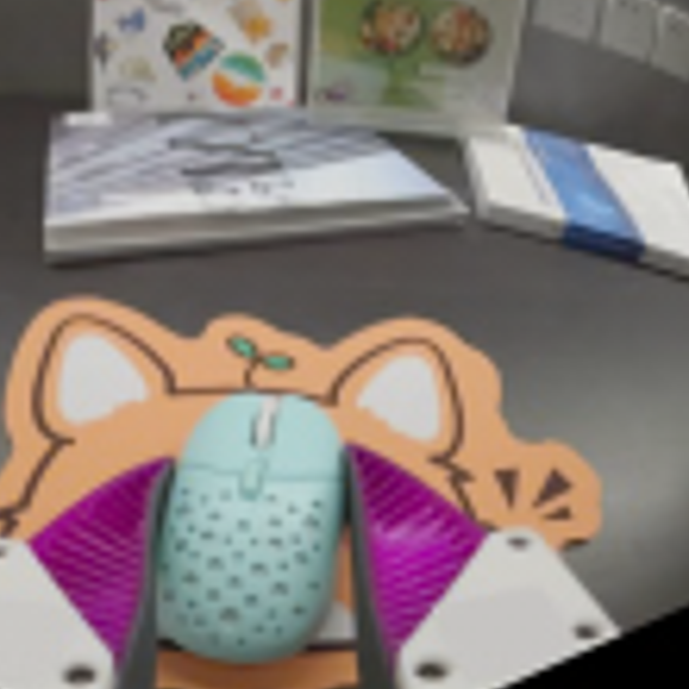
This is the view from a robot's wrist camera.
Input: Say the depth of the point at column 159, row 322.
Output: I'd estimate 27.2 centimetres.
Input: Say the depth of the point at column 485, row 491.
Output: I'd estimate 22.9 centimetres.
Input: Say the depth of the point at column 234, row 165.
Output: I'd estimate 39.7 centimetres.
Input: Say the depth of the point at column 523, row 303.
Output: I'd estimate 35.2 centimetres.
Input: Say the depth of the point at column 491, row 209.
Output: I'd estimate 41.6 centimetres.
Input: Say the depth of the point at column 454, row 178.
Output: I'd estimate 48.3 centimetres.
